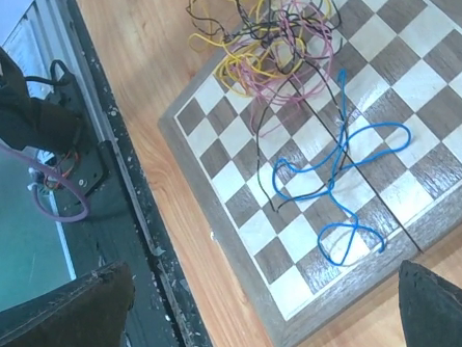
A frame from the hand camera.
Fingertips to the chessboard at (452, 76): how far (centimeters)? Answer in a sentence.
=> The gap is 24.7 cm.
